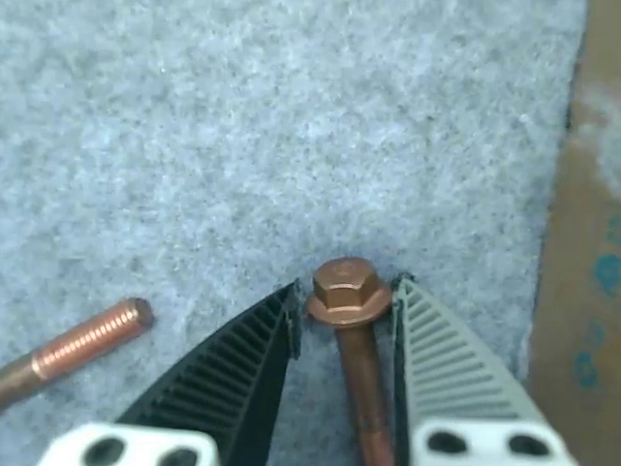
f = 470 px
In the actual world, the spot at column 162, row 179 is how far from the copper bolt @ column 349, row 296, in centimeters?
They're about 5.0 centimeters apart.

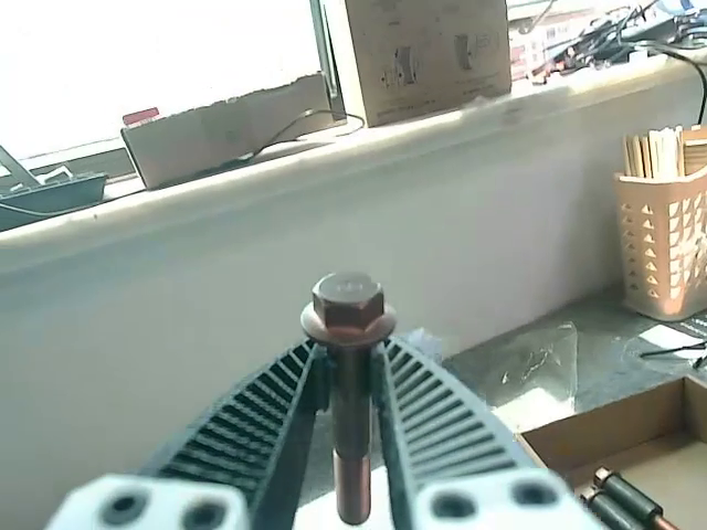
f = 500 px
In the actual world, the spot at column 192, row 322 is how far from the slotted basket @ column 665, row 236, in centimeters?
They're about 51.6 centimeters apart.

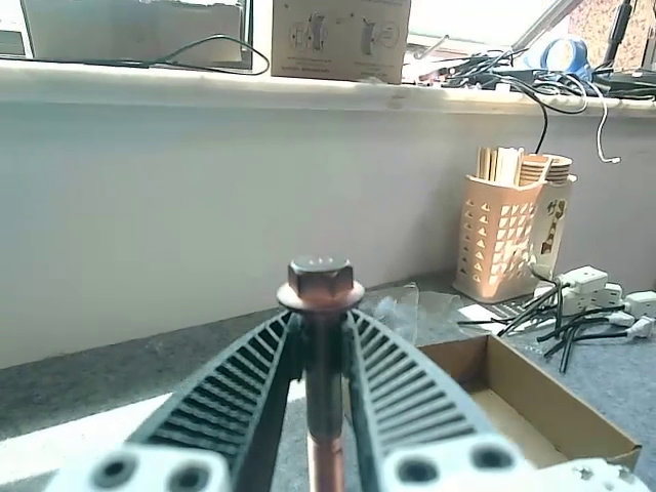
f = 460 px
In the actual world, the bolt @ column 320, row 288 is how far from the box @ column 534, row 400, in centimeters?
They're about 35.2 centimeters apart.

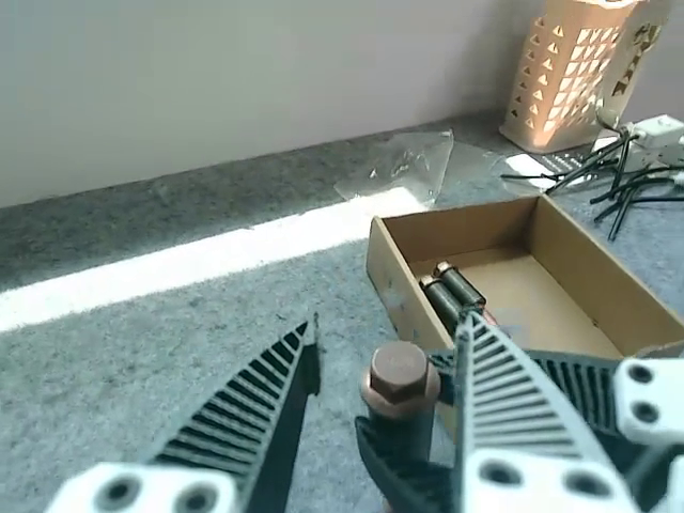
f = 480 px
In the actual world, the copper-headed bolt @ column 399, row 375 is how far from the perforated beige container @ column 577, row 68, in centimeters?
They're about 53.6 centimeters apart.

